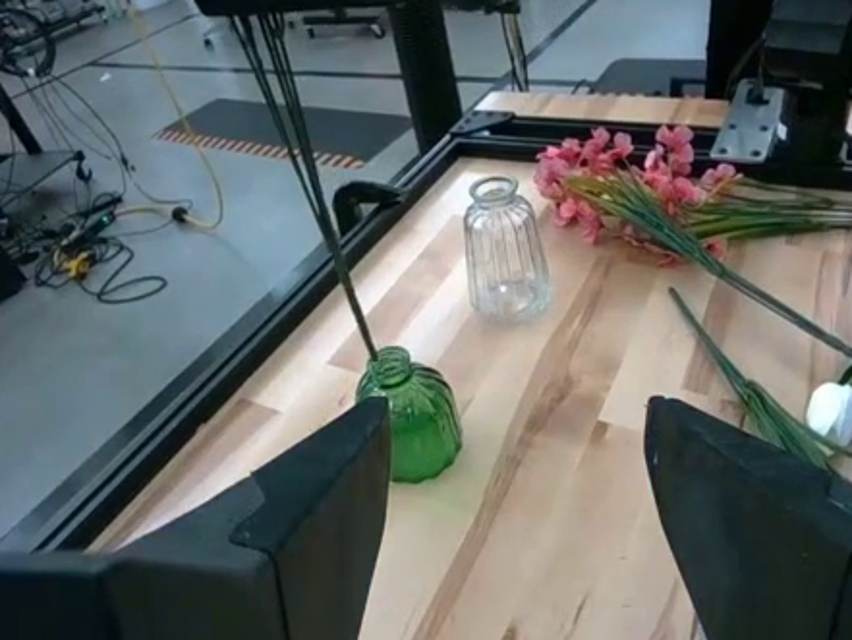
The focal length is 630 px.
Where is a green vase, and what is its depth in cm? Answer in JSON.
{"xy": [410, 418], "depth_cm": 37.9}
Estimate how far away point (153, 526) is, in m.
0.409
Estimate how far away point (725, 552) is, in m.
0.080
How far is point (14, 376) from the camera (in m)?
1.969
